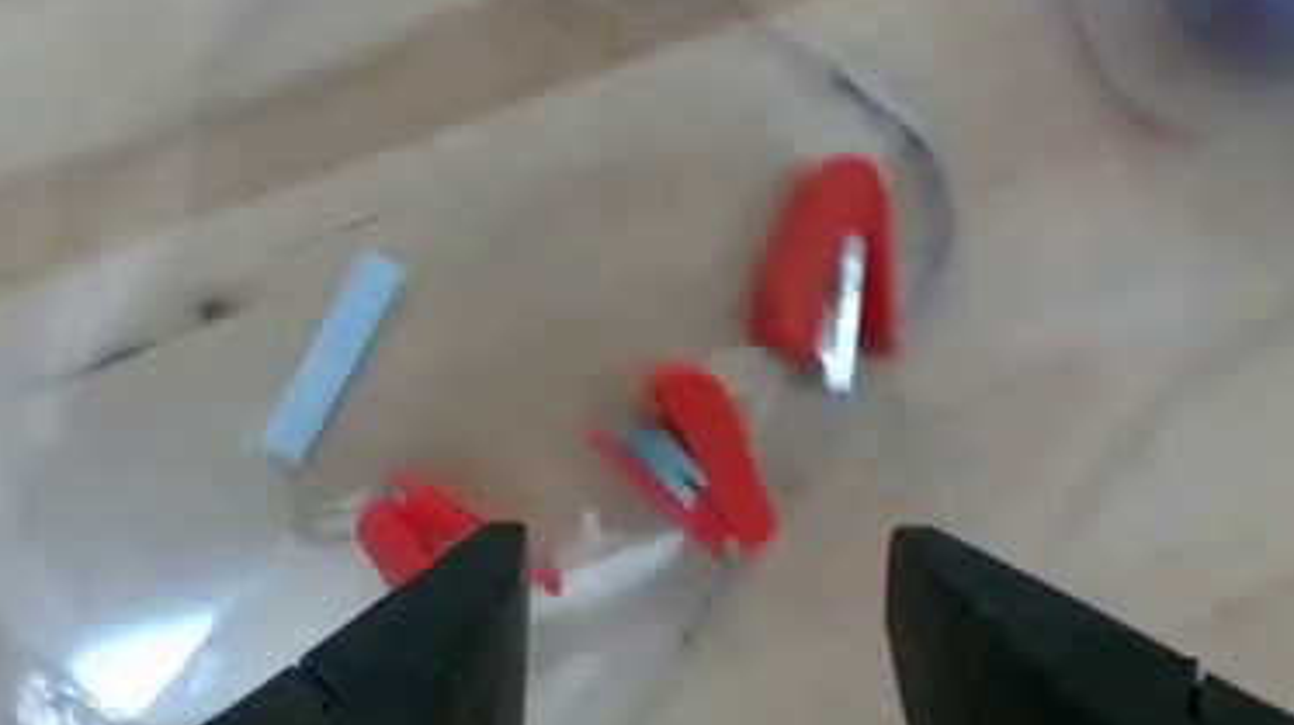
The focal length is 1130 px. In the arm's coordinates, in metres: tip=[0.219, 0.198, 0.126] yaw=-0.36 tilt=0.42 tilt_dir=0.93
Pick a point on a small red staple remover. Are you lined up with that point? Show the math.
Small red staple remover: at (681, 452)
Spot straight below the gripper: (588, 524)
Offset right in the image ≈ 0.019 m
Offset up in the image ≈ 0.015 m
Image right, in the arm's axes = (cos(yaw), sin(yaw)) = (cos(-0.36), sin(-0.36)) = (0.936, -0.352)
Image up, in the arm's axes = (-sin(yaw), cos(yaw)) = (0.352, 0.936)
Move = offset right × image right + offset up × image up = 0.019 × (0.936, -0.352) + 0.015 × (0.352, 0.936) = (0.023, 0.007) m
New position = tip + move = (0.219, 0.198) + (0.023, 0.007) = (0.242, 0.205) m
Length of the move = √(0.023² + 0.007²) = 0.024 m
Lined up (within 0.02 m)? 0.024 ≥ 0.02, so no
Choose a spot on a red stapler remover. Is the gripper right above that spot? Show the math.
Red stapler remover: at (820, 320)
Spot straight below the gripper: (588, 524)
Offset right in the image ≈ 0.047 m
Offset up in the image ≈ 0.041 m
Image right, in the arm's axes = (cos(yaw), sin(yaw)) = (cos(-0.36), sin(-0.36)) = (0.936, -0.352)
Image up, in the arm's axes = (-sin(yaw), cos(yaw)) = (0.352, 0.936)
Move = offset right × image right + offset up × image up = 0.047 × (0.936, -0.352) + 0.041 × (0.352, 0.936) = (0.058, 0.022) m
New position = tip + move = (0.219, 0.198) + (0.058, 0.022) = (0.277, 0.220) m
Length of the move = √(0.058² + 0.022²) = 0.062 m
Lined up (within 0.02 m)? 0.062 ≥ 0.02, so no
